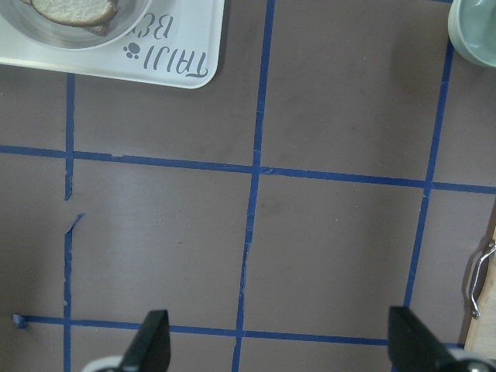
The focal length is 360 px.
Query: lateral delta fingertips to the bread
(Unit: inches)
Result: Left: 8.3 in.
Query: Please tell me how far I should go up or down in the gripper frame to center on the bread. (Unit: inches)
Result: Up: 8.9 in.
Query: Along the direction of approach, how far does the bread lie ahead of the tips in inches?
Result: Roughly 10.8 in.
